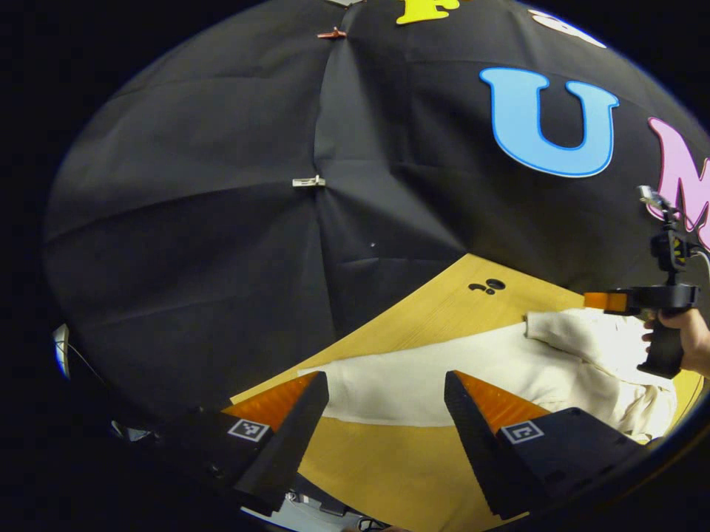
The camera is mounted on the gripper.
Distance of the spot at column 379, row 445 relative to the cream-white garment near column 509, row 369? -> 23.8 cm.
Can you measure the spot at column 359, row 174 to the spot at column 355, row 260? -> 30.6 cm.
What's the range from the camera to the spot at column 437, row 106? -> 46.5 cm.
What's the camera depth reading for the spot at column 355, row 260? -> 74.5 cm.
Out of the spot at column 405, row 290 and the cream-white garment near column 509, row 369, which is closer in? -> The cream-white garment near column 509, row 369.
